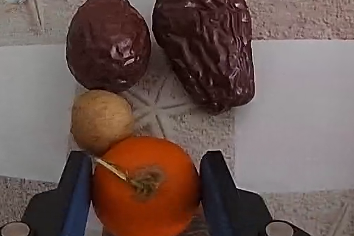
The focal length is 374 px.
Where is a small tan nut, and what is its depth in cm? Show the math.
Location: (101, 120)
Edge pixels: (70, 123), (134, 123)
Size in the image = 134 - 70 = 64 px
Physical size ≈ 2.2 cm
Distance = focal length * physical size / size in the image = 374 * 2.2 / 64 = 12.9 cm
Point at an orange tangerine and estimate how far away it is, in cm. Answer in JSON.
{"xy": [144, 191], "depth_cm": 10.6}
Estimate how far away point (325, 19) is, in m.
0.144
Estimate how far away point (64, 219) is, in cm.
8.5
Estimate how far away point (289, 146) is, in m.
0.129
